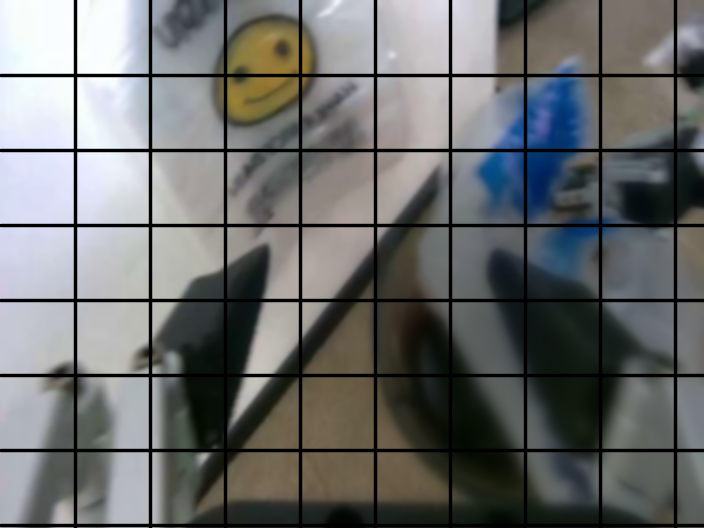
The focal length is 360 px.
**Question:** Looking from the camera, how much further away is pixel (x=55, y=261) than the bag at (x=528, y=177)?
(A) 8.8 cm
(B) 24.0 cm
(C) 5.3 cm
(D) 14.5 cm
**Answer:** (A)

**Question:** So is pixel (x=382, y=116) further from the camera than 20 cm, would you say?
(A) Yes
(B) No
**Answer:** (A)

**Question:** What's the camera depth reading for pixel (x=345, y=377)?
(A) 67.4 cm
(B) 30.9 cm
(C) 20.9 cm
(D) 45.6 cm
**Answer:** (A)

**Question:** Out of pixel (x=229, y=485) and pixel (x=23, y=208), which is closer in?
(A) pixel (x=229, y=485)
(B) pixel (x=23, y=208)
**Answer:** (B)

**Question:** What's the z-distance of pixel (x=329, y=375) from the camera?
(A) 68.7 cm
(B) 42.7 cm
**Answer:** (A)

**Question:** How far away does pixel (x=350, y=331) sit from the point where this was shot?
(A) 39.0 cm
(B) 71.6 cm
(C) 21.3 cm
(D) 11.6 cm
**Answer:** (B)

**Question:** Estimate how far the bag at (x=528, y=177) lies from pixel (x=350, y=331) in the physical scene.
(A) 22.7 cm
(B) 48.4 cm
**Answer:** (B)

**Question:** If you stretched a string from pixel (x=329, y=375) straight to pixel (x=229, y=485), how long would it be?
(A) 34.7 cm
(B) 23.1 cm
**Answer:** (B)

